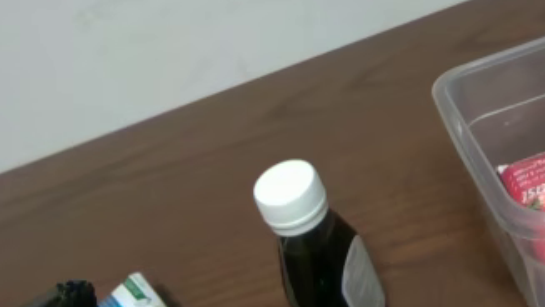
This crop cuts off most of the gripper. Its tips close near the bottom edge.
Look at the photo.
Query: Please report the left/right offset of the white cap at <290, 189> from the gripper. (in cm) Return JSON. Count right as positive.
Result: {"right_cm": -2.3}
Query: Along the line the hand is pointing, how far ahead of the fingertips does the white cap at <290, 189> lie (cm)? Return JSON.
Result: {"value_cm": 12.8}
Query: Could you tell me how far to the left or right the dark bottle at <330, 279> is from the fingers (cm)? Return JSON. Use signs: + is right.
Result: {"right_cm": -0.5}
